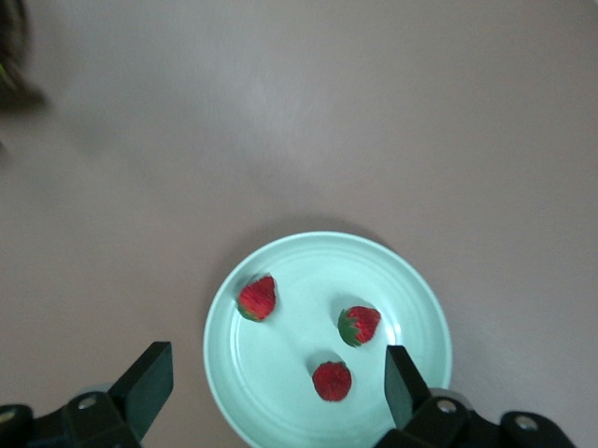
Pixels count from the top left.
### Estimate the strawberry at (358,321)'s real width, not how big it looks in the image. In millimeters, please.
about 31 millimeters

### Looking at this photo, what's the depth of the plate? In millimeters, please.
about 317 millimeters

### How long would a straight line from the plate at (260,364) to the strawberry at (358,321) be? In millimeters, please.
about 100 millimeters

